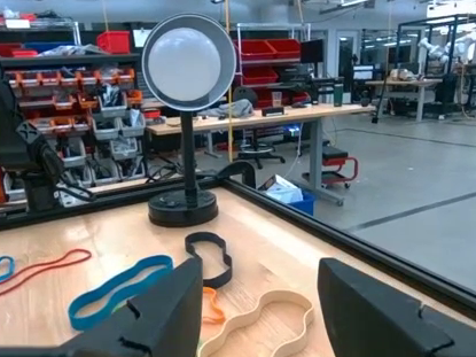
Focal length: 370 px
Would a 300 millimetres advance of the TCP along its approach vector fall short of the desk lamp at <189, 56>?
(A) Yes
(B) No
(A) Yes
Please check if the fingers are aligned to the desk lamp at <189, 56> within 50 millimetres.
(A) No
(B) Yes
(A) No
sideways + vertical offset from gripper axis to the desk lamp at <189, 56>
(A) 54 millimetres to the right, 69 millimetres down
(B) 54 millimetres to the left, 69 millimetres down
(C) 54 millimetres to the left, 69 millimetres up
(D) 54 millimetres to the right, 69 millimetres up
(C) 54 millimetres to the left, 69 millimetres up
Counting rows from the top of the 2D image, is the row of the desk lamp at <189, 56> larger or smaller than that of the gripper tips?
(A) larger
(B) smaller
(B) smaller
